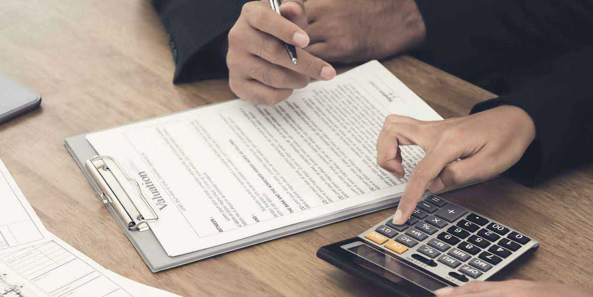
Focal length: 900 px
the printed document @ (264, 158) size along longest axis:
0.30 m.
the calculator keypad @ (450, 242) size along longest axis:
0.14 m.
Distance (the calculator keypad @ (450, 242), the printed document @ (264, 158)):
0.20 m.
